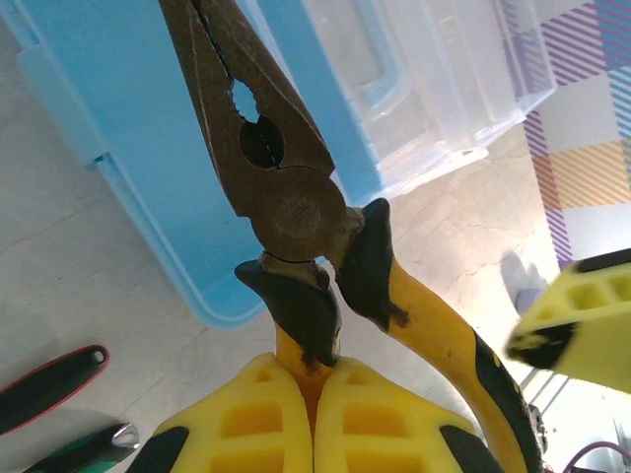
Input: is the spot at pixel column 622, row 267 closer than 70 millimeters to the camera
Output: no
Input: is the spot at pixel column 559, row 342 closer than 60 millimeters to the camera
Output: no
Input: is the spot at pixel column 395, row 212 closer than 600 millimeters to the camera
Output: yes
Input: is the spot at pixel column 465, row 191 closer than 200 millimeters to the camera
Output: no
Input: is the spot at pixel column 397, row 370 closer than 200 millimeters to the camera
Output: no
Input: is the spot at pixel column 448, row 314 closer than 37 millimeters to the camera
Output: no
